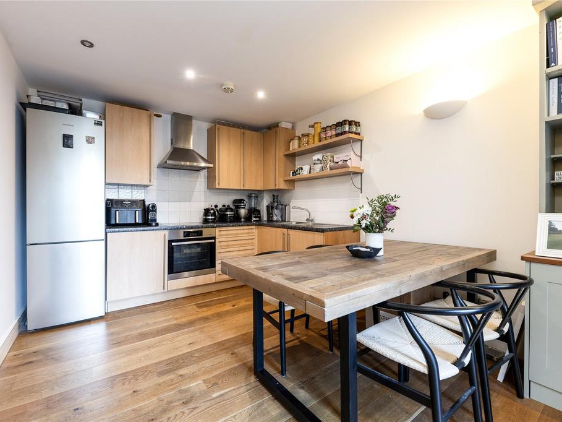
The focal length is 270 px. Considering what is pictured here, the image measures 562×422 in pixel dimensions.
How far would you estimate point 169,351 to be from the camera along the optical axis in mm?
2056

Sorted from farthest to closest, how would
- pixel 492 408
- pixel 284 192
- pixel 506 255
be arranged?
pixel 284 192, pixel 506 255, pixel 492 408

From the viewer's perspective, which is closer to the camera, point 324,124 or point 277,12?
point 277,12

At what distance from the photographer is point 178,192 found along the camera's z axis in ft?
12.5

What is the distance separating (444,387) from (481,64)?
2.42 meters

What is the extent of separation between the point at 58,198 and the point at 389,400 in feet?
10.0

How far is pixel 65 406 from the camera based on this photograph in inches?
57.4

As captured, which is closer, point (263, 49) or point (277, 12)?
point (277, 12)

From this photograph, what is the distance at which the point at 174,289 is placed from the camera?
318 cm

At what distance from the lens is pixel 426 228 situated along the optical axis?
8.55 feet

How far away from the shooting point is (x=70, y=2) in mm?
1631

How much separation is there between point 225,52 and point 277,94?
962 millimetres

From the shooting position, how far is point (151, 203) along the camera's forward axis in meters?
3.54

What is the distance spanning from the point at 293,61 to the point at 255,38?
18.1 inches

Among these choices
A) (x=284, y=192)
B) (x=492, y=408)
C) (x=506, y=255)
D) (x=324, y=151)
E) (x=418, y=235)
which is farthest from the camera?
(x=284, y=192)

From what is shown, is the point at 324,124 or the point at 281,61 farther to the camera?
the point at 324,124

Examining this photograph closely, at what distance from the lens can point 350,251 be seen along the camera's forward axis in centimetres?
175

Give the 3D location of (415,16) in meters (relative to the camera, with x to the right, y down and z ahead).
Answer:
(0.91, -1.32, 1.86)

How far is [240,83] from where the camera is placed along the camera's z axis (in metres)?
2.79

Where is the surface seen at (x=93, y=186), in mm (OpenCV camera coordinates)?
(-1850, -241, 2573)

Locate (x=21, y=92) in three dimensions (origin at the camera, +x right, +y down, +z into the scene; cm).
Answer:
(-246, -112, 245)

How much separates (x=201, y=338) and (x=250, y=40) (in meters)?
2.45

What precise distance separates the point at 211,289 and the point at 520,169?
3.38 meters
